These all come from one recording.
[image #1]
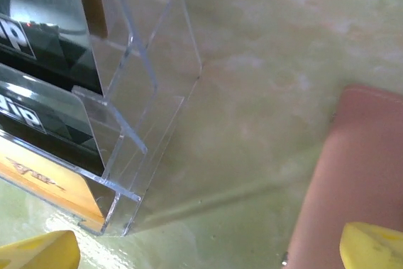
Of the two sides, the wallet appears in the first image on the right.
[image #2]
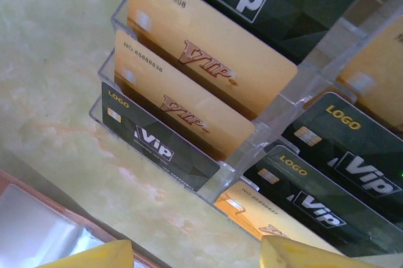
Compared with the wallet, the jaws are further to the right in the image.
